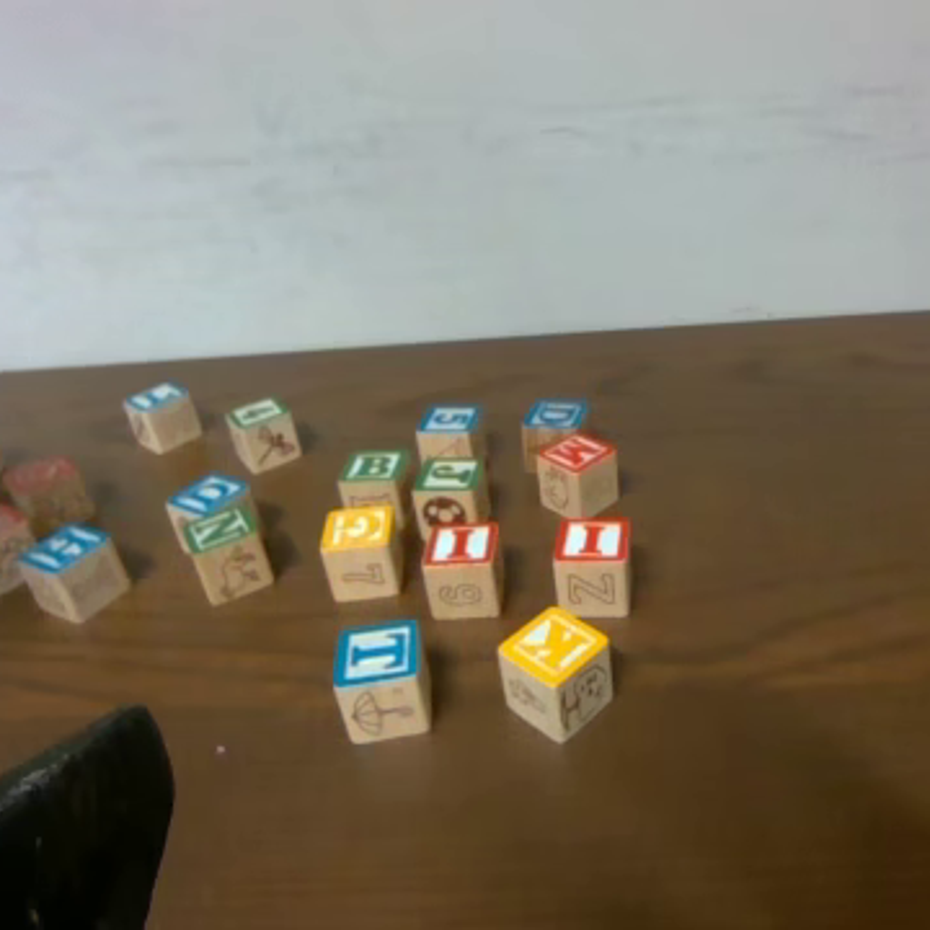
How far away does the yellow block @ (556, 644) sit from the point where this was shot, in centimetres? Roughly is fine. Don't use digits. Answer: thirty centimetres
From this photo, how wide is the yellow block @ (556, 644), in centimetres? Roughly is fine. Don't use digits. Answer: three centimetres
